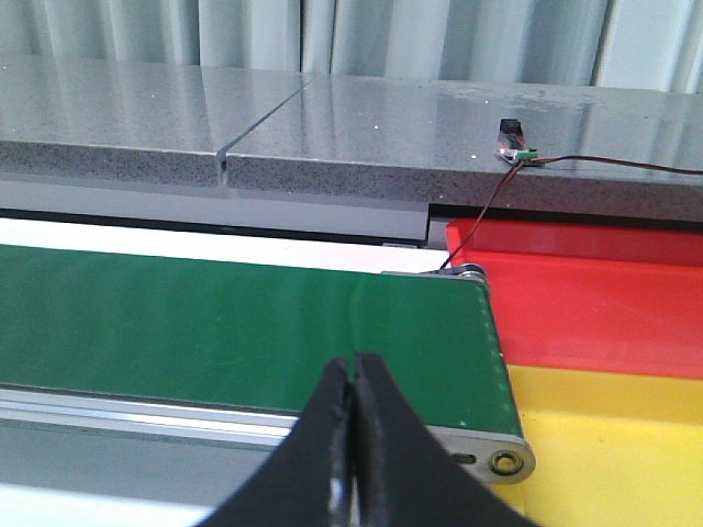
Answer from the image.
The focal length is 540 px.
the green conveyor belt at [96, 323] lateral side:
left
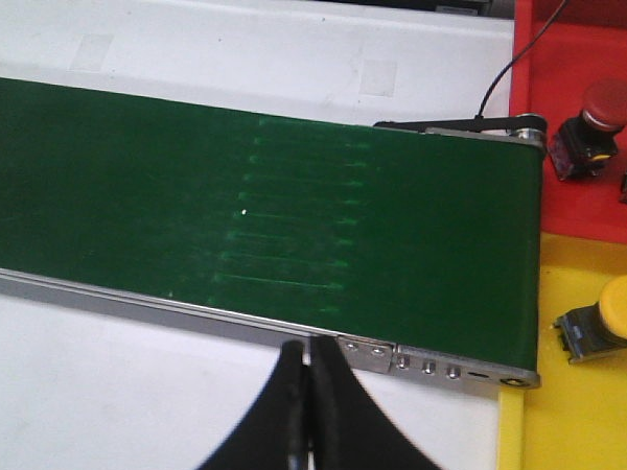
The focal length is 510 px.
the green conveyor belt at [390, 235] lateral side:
right
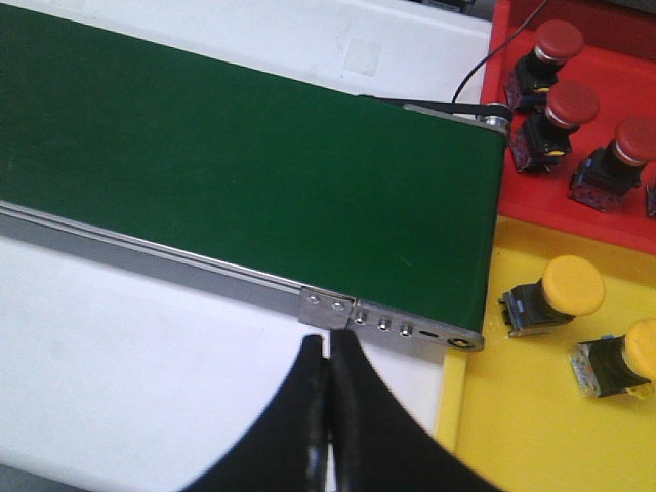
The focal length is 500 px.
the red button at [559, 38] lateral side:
right
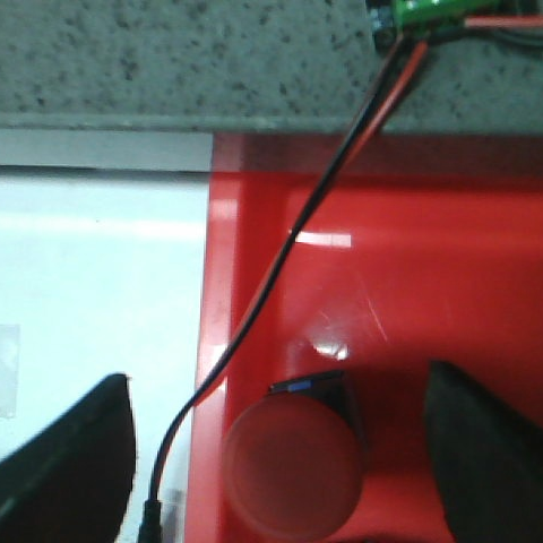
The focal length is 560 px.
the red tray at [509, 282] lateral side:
right
